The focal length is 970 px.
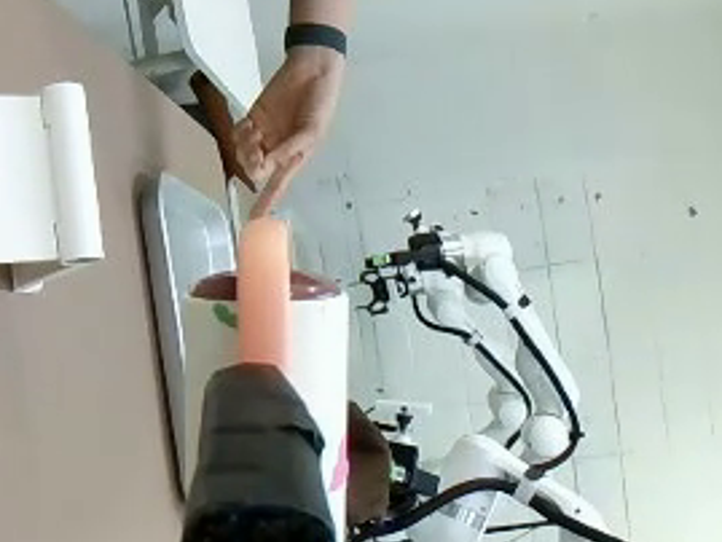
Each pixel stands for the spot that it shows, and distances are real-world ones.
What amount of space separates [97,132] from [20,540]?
41.4cm

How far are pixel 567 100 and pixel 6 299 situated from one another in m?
3.62

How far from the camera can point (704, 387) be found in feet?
12.60

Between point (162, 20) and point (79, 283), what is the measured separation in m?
0.98

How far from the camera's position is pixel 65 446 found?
669 mm

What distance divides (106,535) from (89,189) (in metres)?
0.30

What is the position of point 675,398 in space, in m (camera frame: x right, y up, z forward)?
(1.299, -0.486, 3.860)

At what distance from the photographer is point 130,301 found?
865mm

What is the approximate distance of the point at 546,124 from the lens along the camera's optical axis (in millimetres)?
3997

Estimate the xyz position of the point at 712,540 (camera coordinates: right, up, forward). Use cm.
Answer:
(149.8, -106.3, 379.9)

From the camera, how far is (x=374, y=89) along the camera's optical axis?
4.13 m

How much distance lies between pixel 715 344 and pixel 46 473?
3624 mm

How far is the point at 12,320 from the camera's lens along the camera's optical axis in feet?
2.01

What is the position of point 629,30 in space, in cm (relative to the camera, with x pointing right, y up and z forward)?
(114.2, 101.6, 394.5)

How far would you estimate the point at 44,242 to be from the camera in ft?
1.77

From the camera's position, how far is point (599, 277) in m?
3.94

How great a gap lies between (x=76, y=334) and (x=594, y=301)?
3421mm

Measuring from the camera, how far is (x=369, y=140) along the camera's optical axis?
412.5 centimetres
